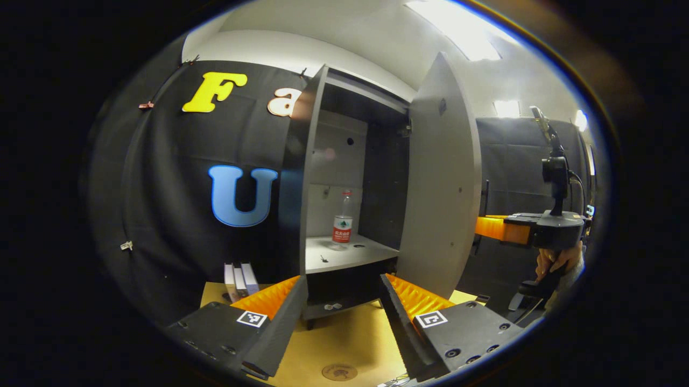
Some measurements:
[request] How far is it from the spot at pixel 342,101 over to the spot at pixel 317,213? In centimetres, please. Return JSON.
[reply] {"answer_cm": 49.4}
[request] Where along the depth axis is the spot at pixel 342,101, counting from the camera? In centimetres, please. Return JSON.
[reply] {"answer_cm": 53.2}
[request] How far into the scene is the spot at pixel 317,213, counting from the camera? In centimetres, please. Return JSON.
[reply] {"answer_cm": 67.2}
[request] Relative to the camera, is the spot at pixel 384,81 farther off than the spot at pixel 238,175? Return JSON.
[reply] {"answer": true}
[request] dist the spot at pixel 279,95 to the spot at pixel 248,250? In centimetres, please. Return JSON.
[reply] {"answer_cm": 89.3}
